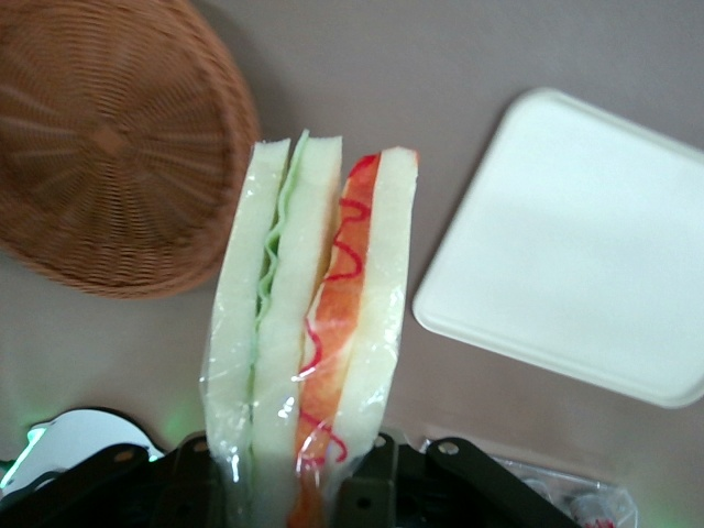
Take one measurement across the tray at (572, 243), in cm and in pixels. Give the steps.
Real size ≈ 28.2 cm
Opposite edges: (551, 370), (632, 123)
Size in pixels = √((632 - 551)² + (370 - 123)²) = 260 px
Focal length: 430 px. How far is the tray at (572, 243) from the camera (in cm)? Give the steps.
Distance = focal length · real size / size in pixels = 430 · 28.2 / 260 = 46.6 cm
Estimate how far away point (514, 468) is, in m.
0.58
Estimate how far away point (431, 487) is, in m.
0.10
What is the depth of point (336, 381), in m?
0.10
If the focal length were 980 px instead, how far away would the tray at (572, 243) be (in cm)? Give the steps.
Distance = focal length · real size / size in pixels = 980 · 28.2 / 260 = 106.3 cm
